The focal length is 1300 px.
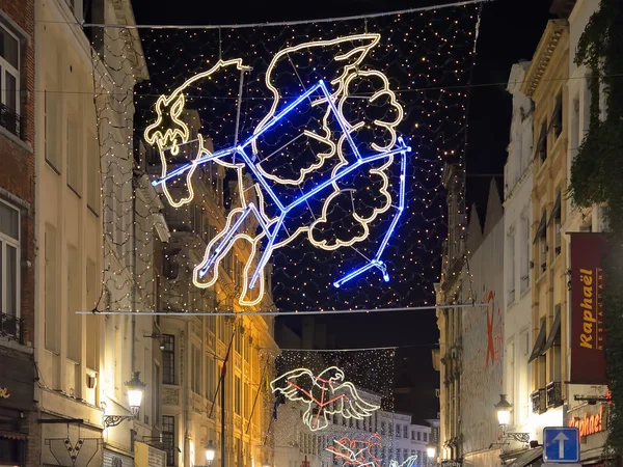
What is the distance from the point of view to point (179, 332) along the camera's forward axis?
5088 centimetres

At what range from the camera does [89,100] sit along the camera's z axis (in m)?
27.9

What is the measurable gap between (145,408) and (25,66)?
1802 centimetres

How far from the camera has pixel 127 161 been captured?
1276 inches

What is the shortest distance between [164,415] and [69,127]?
24858mm

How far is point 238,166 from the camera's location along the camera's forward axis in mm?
20062

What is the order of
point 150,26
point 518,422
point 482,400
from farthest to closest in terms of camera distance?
point 482,400, point 518,422, point 150,26

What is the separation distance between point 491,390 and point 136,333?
13023 millimetres

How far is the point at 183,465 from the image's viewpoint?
4956 centimetres

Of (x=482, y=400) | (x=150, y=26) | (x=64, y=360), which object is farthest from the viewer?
(x=482, y=400)

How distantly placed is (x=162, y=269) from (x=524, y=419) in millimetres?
15943

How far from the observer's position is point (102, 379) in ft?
94.4

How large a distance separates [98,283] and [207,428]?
95.0 feet

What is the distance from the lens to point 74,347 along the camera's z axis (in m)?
25.7

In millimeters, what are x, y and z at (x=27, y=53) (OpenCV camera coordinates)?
(-4717, -2992, 21672)

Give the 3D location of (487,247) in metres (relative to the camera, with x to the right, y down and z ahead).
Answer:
(5.99, 0.48, 44.44)

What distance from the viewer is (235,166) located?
65.8ft

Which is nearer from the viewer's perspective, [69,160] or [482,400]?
[69,160]

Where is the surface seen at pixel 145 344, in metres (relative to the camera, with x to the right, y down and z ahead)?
(-4.82, 3.22, 37.97)

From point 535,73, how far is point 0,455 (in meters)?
18.0

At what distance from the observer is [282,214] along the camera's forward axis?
784 inches

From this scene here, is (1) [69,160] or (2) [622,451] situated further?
(1) [69,160]

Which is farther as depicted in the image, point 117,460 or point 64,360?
point 117,460
